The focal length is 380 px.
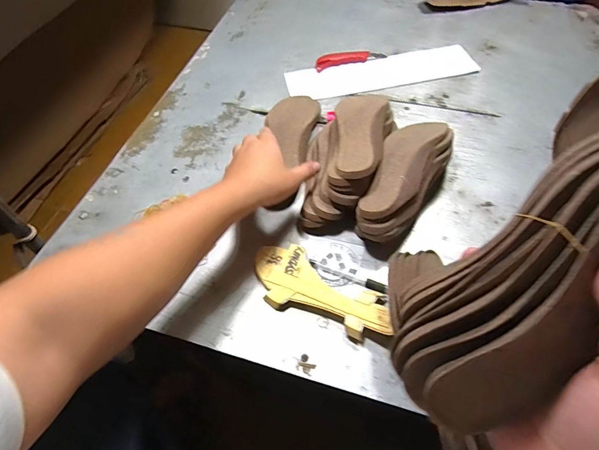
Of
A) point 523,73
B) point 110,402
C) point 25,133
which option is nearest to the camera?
point 110,402

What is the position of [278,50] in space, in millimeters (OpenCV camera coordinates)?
(-48, -404, 867)

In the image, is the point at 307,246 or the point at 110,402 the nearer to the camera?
the point at 110,402

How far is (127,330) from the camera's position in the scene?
348 mm

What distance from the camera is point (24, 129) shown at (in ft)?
3.857

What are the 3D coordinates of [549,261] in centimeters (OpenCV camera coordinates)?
(13.8, 2.0, 20.8)

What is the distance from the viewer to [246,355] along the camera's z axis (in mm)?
486

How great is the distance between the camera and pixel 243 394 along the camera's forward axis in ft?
2.925

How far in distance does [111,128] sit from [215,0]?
75.9 centimetres

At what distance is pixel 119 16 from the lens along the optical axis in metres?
1.336

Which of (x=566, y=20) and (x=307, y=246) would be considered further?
(x=566, y=20)

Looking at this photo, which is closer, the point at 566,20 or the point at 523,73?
the point at 523,73

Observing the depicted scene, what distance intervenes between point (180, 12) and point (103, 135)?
29.18 inches

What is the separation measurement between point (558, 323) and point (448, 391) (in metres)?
0.074

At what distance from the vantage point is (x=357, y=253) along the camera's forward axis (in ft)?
1.839

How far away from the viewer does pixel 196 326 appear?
506mm

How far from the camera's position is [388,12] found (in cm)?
93.5

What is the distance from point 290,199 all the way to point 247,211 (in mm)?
158

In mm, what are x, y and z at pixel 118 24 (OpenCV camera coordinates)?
(-649, -719, 1349)

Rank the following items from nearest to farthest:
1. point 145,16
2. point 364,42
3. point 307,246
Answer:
1. point 307,246
2. point 364,42
3. point 145,16

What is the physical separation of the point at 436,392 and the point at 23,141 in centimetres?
140.7

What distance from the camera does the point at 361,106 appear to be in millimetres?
612

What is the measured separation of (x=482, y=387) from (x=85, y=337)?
0.303 metres
